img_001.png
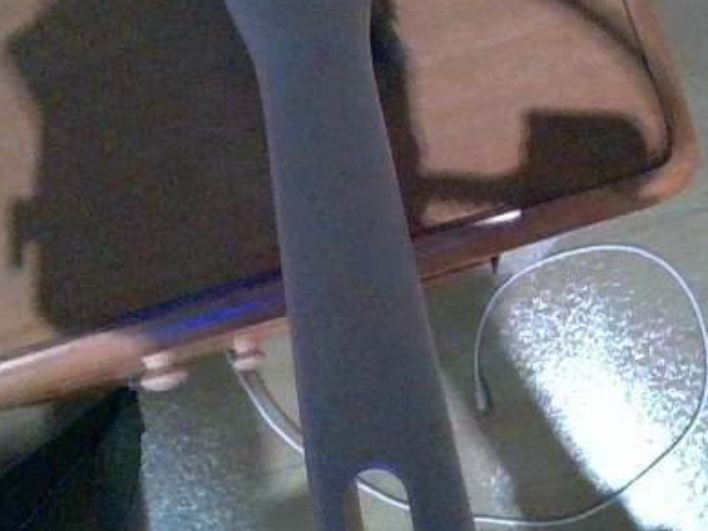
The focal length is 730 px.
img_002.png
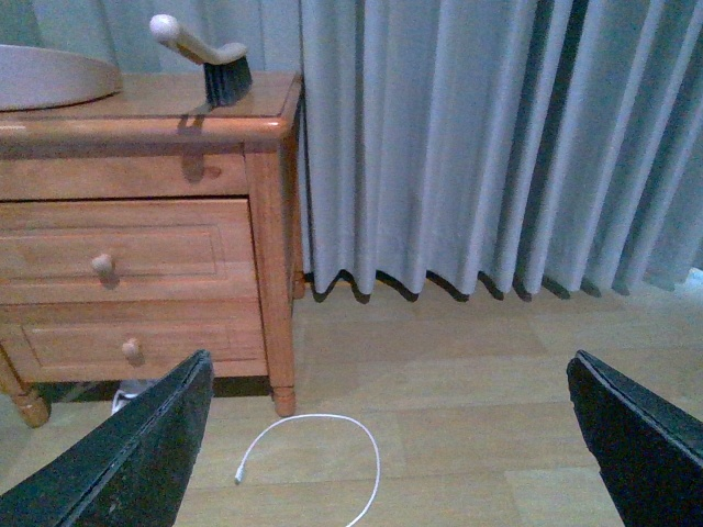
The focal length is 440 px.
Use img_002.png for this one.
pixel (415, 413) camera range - 79.6cm
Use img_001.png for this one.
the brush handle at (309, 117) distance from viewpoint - 14.7cm
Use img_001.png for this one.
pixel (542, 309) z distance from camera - 67.7cm
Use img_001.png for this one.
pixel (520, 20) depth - 20.9cm
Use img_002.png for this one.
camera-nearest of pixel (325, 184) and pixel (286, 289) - pixel (286, 289)
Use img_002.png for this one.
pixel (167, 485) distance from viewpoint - 8.2cm
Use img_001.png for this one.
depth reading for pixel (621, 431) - 65.5cm
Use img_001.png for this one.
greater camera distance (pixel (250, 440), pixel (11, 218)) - pixel (250, 440)
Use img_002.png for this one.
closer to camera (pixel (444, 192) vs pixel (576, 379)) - pixel (576, 379)
